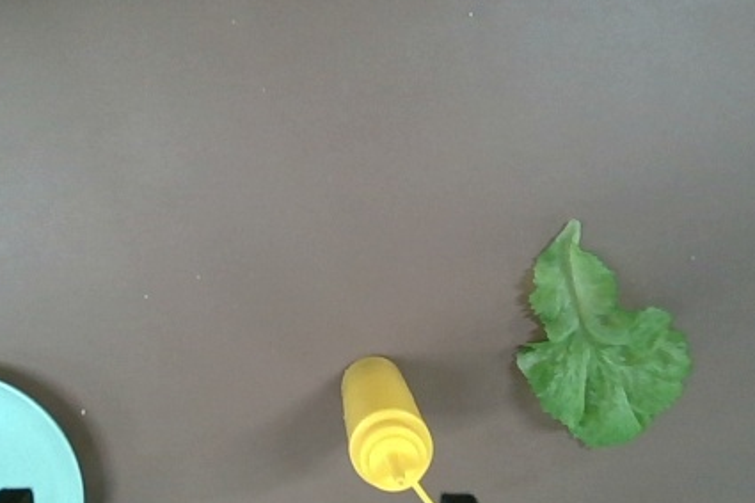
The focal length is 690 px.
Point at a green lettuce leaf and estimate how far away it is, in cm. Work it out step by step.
Location: (610, 367)
Edges: (535, 288), (657, 414)
Apparent span = sqrt((657 - 535)^2 + (414 - 288)^2) = 175 px
Real span ≈ 13.5 cm
Depth = focal length * real span / apparent span = 690 * 13.5 / 175 = 53.2 cm
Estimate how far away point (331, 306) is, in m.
0.523
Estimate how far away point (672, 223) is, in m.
0.508
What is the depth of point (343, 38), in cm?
49.9
